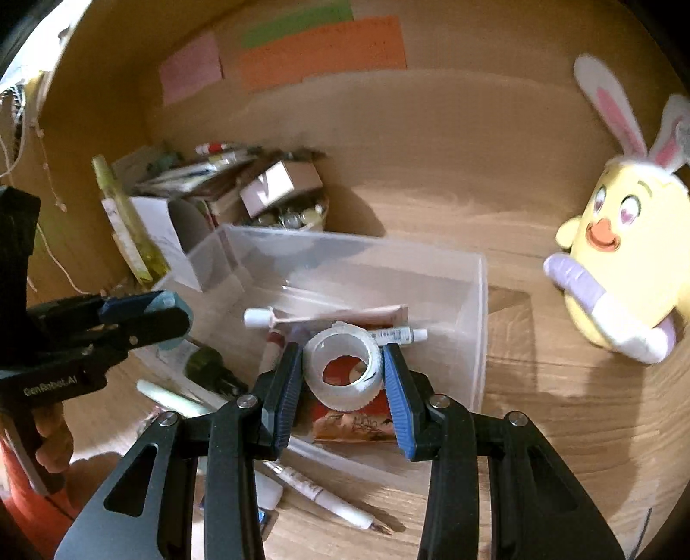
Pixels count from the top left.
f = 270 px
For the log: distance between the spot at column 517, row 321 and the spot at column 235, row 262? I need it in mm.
306
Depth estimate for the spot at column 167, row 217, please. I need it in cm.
23.9
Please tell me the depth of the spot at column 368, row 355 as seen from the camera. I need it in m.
0.123
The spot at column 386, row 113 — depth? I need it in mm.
240
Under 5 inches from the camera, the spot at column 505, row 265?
No.
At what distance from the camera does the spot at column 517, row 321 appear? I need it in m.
0.213
